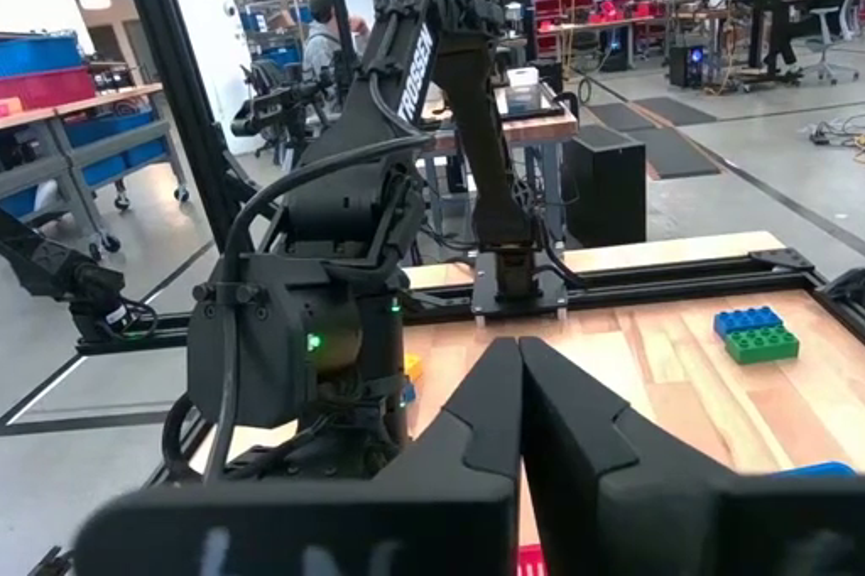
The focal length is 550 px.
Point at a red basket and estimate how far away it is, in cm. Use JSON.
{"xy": [46, 88], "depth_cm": 323.0}
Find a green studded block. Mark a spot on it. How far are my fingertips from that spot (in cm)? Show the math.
Where the fingertips would meet: pixel (523, 360), depth ≈ 10.9 cm
Green studded block: pixel (767, 345), depth ≈ 56.9 cm
Ahead = object depth - fingertip depth = 56.9 - 10.9 = 46.0 cm
Right of the fingertips ≈ 30.1 cm
Down from the fingertips ≈ 6.4 cm
Straight-line distance = √(ahead² + right² + down²) = √(46.0² + 30.1² + 6.4²) = 55.3 cm
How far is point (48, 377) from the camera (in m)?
2.313
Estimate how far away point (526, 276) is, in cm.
71.5
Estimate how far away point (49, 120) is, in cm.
325.0
